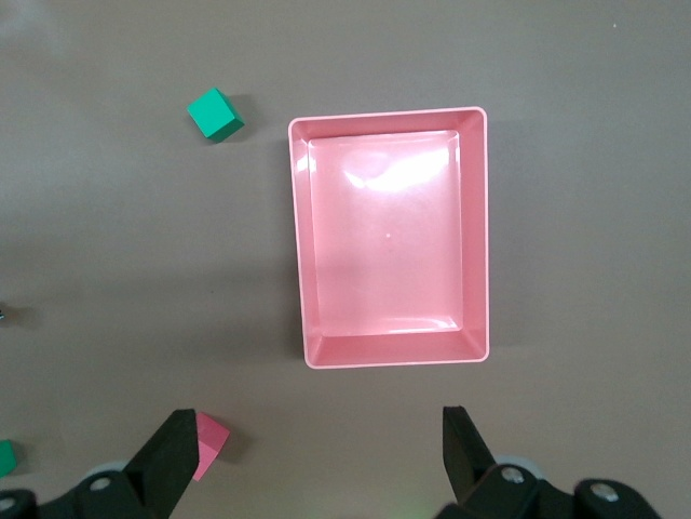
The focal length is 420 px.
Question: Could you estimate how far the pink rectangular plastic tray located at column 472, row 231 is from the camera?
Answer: The z-distance from the camera to the pink rectangular plastic tray located at column 472, row 231 is 56.9 cm.

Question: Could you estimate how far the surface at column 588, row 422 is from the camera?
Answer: The z-distance from the camera to the surface at column 588, row 422 is 65.5 cm.

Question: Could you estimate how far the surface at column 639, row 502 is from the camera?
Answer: The z-distance from the camera to the surface at column 639, row 502 is 9.3 cm.

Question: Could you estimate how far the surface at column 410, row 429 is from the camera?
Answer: The z-distance from the camera to the surface at column 410, row 429 is 66.8 cm.

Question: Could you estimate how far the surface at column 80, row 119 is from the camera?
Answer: The z-distance from the camera to the surface at column 80, row 119 is 61.4 cm.

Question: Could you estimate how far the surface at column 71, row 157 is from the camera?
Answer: The z-distance from the camera to the surface at column 71, row 157 is 62.3 cm.

